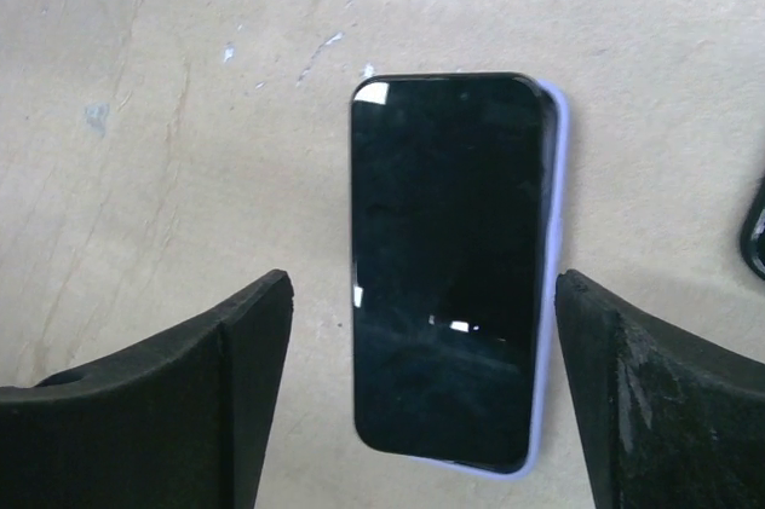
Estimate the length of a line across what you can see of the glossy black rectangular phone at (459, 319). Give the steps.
Actual size ≈ 15.3 cm
Edges: (459, 73), (459, 468)
Size in pixels = 468 - 73 = 395 px
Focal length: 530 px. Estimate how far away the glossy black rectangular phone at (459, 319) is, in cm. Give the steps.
Distance = focal length * actual size / size in pixels = 530 * 15.3 / 395 = 20.5 cm
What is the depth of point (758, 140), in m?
0.18
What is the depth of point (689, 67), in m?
0.18
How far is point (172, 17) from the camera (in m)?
0.25
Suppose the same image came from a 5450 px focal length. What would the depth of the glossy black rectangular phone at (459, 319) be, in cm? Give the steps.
Distance = focal length * actual size / size in pixels = 5450 * 15.3 / 395 = 211.1 cm
